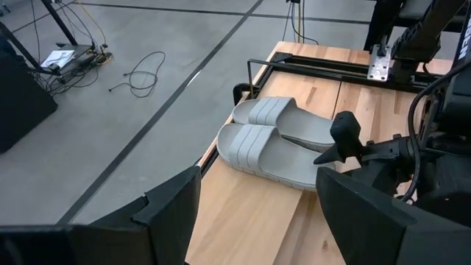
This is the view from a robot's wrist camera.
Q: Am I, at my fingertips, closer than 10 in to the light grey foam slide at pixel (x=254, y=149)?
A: no
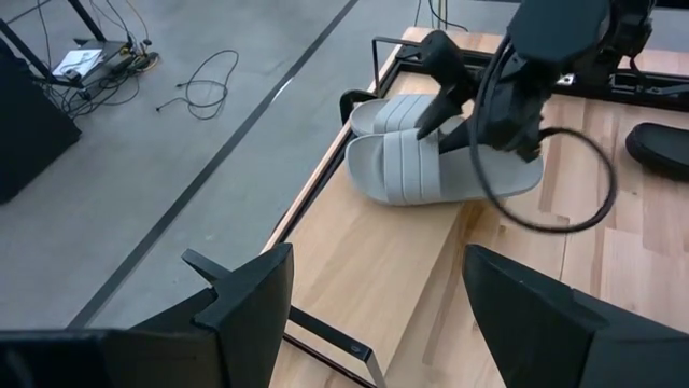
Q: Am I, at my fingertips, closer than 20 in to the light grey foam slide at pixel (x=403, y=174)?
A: yes
